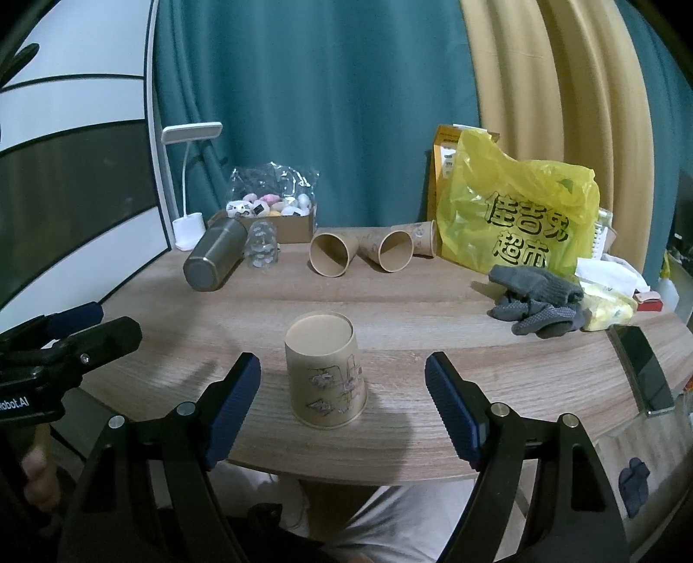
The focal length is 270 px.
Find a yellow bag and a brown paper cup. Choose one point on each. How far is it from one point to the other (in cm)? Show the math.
Yellow bag: at (506, 211), depth ≈ 38.9 cm
Brown paper cup: at (323, 364), depth ≈ 17.5 cm
Gap across the image ≈ 34.9 cm
Depth gap = 38.9 - 17.5 = 21.4 cm
Total distance = √(gap across the image² + depth gap²) = √(34.9² + 21.4²) = 40.9 cm
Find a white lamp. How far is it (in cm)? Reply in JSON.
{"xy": [189, 229], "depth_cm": 60.5}
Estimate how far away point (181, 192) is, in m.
0.63
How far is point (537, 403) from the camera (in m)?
0.19
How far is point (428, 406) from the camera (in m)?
0.21
